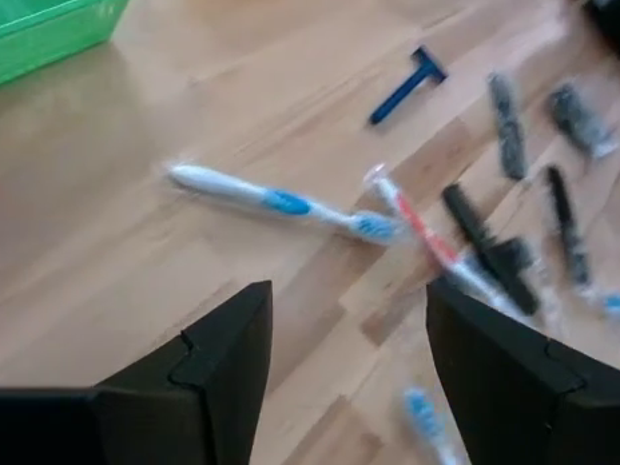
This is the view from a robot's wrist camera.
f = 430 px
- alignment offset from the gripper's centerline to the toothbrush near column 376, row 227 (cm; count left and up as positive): (-3.8, -4.9)
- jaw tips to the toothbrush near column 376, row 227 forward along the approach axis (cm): 19.6
